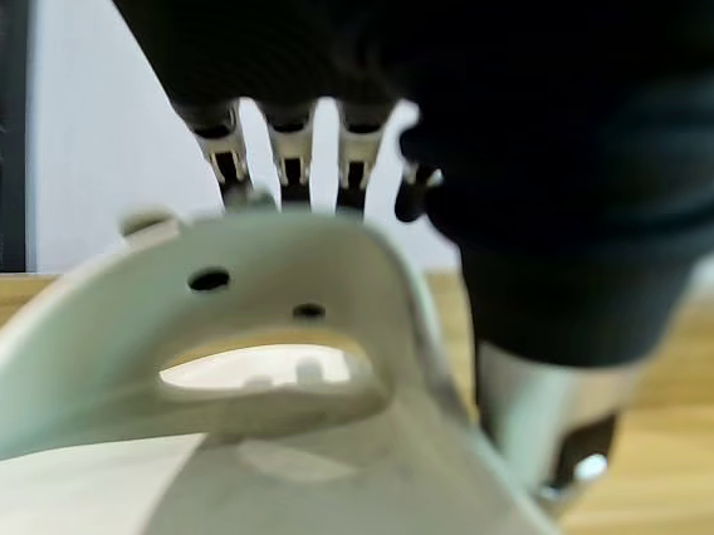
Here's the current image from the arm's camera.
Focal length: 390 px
Which one is more distant from the lens: the point at (583, 420) or the point at (297, 335)? the point at (297, 335)
Quick one: the point at (329, 379) or the point at (153, 377), which is farther out from the camera? the point at (153, 377)
Who's closer to the camera, the point at (532, 305) or the point at (410, 465)? the point at (532, 305)
Estimate depth: the point at (585, 406). roughly 67 mm
The point at (583, 420) is how far from the point at (297, 335)? roughly 96 mm
What's the distance between the point at (585, 406) and the point at (410, 465)? roughly 39 mm
